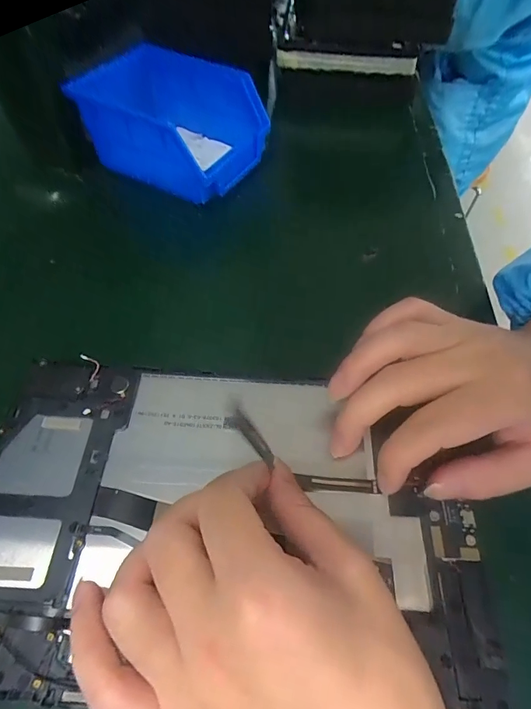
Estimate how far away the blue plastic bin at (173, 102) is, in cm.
36.0
